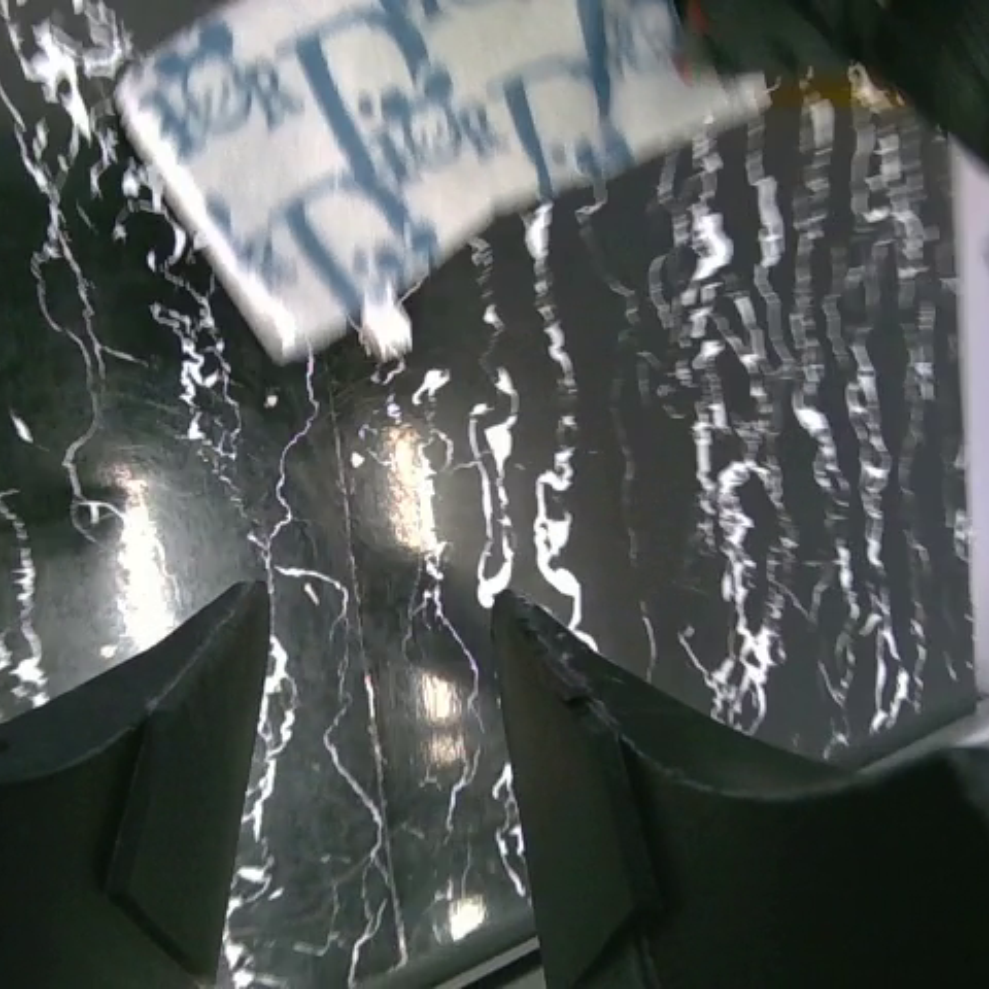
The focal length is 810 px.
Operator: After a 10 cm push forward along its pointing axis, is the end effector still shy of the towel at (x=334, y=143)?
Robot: Yes
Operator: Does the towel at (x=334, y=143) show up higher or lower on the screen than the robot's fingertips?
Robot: Higher
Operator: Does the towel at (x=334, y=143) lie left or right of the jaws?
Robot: Left
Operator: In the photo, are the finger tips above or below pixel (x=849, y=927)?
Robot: Above
